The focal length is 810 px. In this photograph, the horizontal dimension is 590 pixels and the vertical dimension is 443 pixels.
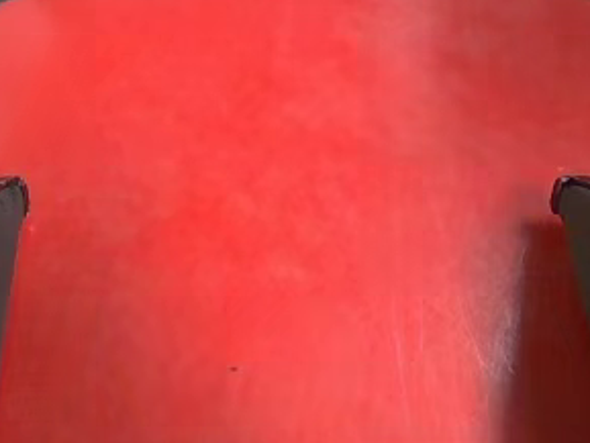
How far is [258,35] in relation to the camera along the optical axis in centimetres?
12.7

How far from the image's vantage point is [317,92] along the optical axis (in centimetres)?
12.1

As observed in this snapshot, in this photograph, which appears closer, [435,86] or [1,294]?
[1,294]

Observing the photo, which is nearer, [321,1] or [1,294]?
[1,294]

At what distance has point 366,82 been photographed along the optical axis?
0.400 feet

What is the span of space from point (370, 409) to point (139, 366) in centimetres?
2.8

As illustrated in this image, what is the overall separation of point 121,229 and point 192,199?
0.035 feet

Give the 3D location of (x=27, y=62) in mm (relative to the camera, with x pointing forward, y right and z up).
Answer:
(124, -43, 25)

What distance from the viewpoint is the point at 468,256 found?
108 mm

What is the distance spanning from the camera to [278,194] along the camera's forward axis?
0.111m

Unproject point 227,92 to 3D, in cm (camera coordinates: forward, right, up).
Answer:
(12.1, -1.0, 1.9)

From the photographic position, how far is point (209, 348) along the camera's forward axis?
0.101 meters

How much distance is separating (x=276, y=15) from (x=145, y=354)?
60mm

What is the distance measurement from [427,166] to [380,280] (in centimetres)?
1.9

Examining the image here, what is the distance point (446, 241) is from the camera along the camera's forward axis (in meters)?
0.109

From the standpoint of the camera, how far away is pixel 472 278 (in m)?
0.106

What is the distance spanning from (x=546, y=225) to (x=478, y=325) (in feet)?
0.059

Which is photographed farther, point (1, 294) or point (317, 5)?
point (317, 5)

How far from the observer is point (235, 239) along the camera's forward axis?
108 millimetres

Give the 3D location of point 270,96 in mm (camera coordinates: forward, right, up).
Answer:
(120, -4, 19)
